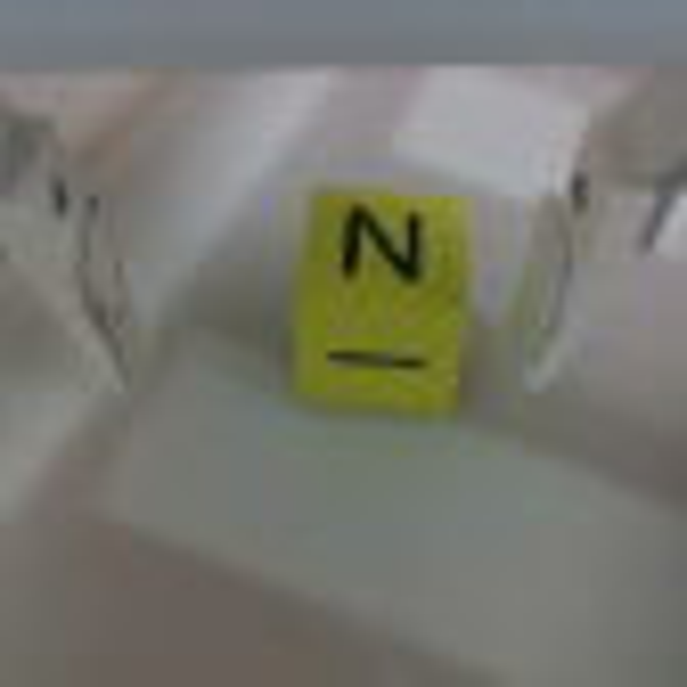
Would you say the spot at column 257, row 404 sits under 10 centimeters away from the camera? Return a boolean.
false

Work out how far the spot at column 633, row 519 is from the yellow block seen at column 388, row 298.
Roughly 6.7 centimeters.

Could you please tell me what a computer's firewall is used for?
Blocking unwanted network traffic

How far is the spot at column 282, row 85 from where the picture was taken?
Depth: 24.6 centimeters.

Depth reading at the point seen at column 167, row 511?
I'd estimate 16.9 centimeters.

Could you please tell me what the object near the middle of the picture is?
A yellow cube with black markings

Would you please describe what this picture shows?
A slightly blurry view shows a yellow cube with a black N on top and a black dash on its front, resting on a pale surface between two light-coloured gripper fingers.

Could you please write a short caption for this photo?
A yellow cube marked with a black letter N sits between two open gripper fingers.

